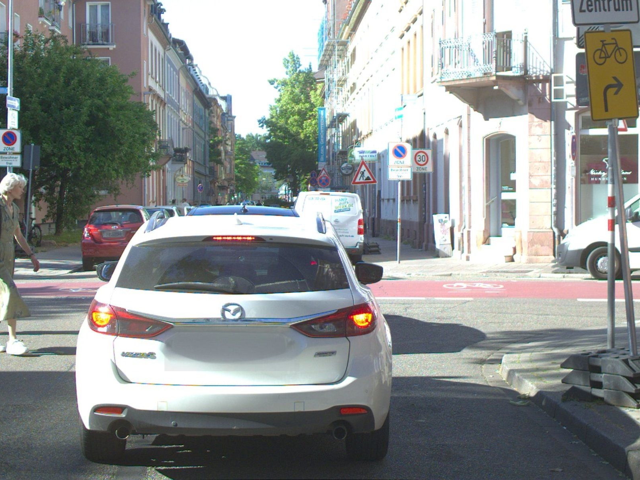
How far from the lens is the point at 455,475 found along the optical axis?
7.91 metres

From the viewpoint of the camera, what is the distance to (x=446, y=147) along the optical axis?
40872mm

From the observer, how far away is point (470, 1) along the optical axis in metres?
35.2

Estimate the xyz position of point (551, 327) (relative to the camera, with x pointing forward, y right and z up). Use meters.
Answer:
(16.45, 2.78, -1.04)

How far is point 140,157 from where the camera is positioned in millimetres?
46779

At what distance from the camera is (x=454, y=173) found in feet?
127

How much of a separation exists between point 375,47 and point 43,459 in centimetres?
6288

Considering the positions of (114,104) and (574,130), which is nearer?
(574,130)

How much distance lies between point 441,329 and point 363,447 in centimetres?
839

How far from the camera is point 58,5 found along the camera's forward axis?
201ft

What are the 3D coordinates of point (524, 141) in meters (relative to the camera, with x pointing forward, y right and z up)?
(38.90, 5.80, 2.77)

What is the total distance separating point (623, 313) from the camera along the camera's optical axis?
59.8 ft

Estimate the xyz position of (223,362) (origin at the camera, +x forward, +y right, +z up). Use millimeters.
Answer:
(7305, -512, -650)

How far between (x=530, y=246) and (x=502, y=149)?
2562mm

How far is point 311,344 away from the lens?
724 centimetres

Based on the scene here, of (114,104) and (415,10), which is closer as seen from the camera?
(114,104)

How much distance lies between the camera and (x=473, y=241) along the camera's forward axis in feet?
110

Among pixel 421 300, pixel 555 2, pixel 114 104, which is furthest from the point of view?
pixel 114 104

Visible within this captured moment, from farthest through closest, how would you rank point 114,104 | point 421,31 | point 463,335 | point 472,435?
point 421,31 → point 114,104 → point 463,335 → point 472,435

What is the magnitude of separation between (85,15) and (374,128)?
16037mm

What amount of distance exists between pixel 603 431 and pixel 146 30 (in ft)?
209

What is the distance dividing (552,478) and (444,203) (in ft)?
109

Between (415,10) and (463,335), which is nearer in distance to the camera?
(463,335)
